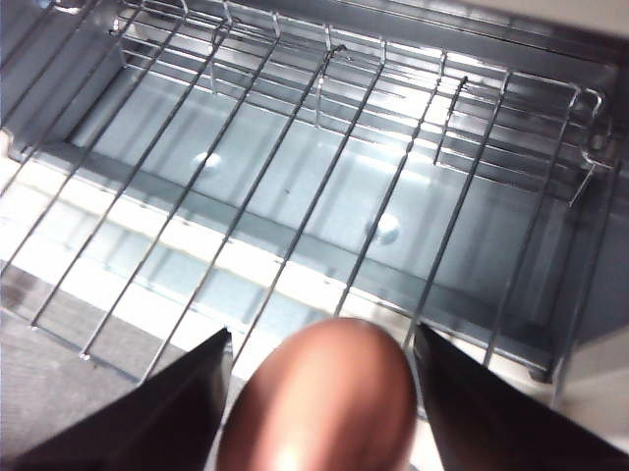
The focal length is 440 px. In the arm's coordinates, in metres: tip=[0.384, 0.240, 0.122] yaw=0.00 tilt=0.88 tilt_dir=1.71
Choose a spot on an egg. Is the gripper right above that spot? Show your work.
Egg: pixel (319, 406)
Where the gripper would land: (325, 340)
Gap right in the picture: about 0.002 m
Gap up in the picture: about -0.020 m
Picture right, in the arm's axes = (cos(yaw), sin(yaw)) = (cos(0.00), sin(0.00)) = (1.000, 0.000)
Picture up, in the arm's axes = (-sin(yaw), cos(yaw)) = (0.000, 1.000)
Move = gap right * picture right + gap up * picture up = 0.002 * (1.000, 0.000) + (-0.020) * (0.000, 1.000) = (0.002, -0.020) m
New position = tip + move = (0.384, 0.240) + (0.002, -0.020) = (0.386, 0.220) m
Length of the move = sqrt(0.002^2 + (-0.020)^2) = 0.02010 m
Lined up (within 0.02 m)? 0.02010 >= 0.02, so no
